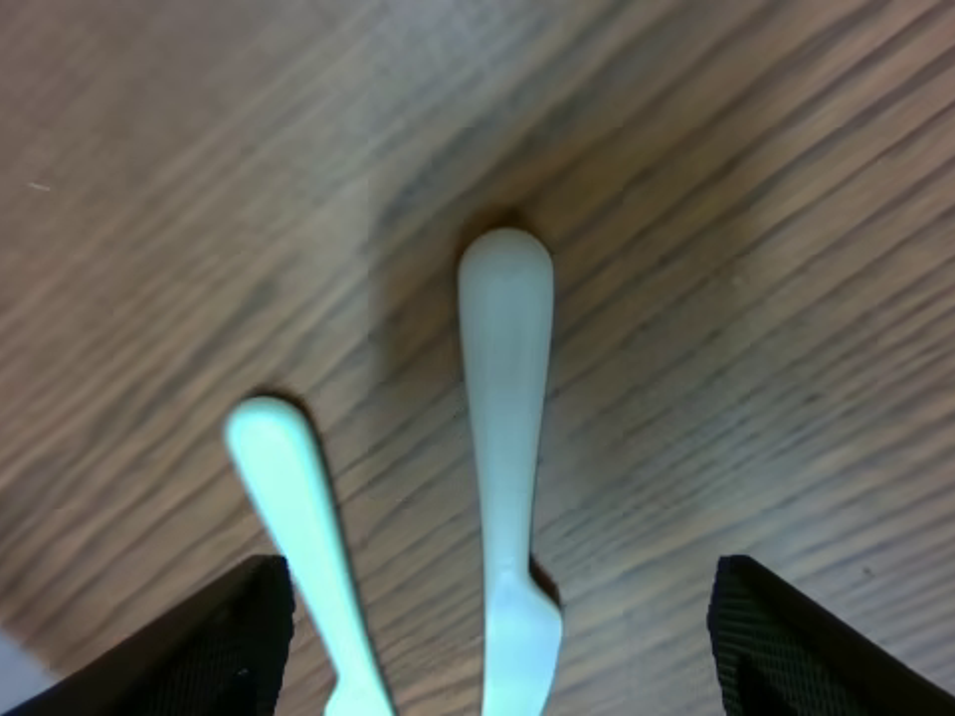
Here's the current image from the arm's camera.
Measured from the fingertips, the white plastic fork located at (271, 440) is 0.096 m away.
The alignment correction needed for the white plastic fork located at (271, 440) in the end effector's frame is 0.058 m left and 0.020 m down.
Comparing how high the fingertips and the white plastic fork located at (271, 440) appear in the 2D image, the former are lower.
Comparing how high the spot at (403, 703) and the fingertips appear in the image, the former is lower.
